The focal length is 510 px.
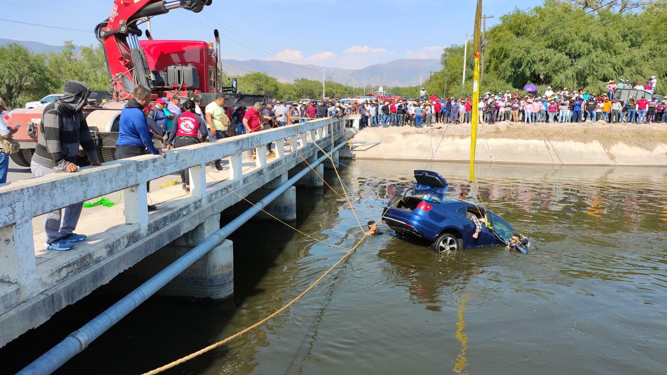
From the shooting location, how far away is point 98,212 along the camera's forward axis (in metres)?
6.42

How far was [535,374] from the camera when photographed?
5.91 metres

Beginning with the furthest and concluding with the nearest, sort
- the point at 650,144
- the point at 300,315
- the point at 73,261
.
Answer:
the point at 650,144, the point at 300,315, the point at 73,261

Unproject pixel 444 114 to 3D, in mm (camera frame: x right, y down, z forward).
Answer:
(7012, -4569, 32031)

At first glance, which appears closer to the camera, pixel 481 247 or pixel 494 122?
pixel 481 247

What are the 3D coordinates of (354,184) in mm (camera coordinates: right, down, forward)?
(818, -115, 19953)

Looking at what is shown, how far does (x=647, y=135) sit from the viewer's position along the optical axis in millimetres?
28891

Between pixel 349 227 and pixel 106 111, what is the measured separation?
6133mm

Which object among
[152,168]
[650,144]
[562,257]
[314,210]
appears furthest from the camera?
[650,144]

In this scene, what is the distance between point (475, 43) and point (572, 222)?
7.91m

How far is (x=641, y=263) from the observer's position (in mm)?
10438

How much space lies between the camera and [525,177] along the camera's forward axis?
22.8 metres

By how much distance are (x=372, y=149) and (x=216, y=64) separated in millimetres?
14908

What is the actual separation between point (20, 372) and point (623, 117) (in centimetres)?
3476

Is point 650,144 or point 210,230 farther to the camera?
point 650,144

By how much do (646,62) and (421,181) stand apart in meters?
38.6

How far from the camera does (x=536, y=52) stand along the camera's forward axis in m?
40.5

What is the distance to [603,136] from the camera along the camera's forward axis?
2881cm

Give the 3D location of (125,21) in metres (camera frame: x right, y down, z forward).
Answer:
(-5.17, -4.14, 12.64)

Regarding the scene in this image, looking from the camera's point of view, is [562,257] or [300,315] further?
[562,257]

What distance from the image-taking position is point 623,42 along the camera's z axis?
40562 mm

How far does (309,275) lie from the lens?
908 cm

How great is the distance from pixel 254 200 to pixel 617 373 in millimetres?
8480
